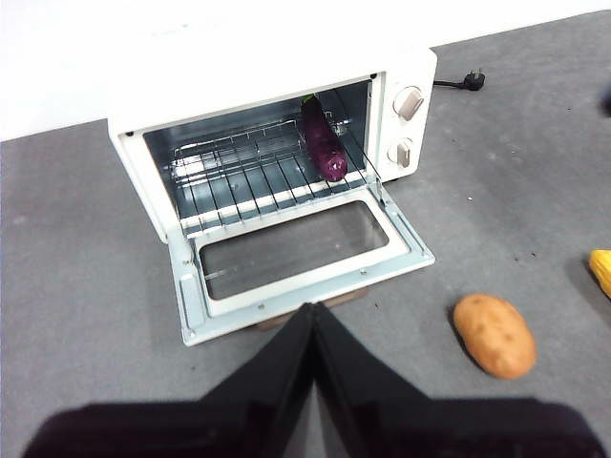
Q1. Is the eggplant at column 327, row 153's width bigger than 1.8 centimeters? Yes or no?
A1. yes

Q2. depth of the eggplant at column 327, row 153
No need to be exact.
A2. approximately 53 centimeters

